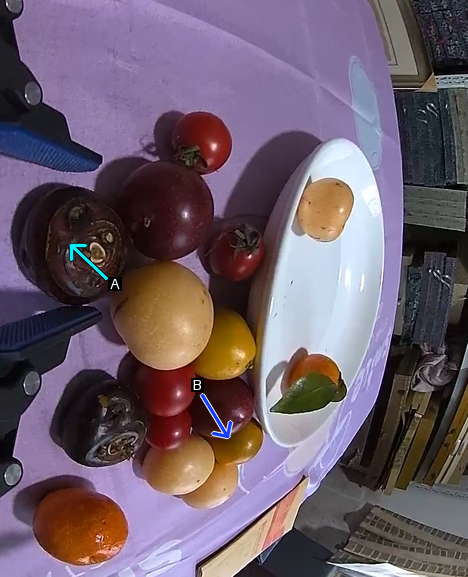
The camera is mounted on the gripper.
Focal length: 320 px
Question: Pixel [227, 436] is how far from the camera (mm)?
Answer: ~177 millimeters

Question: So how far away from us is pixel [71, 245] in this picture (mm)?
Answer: ~94 millimeters

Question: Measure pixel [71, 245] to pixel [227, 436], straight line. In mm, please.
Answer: ~139 millimeters

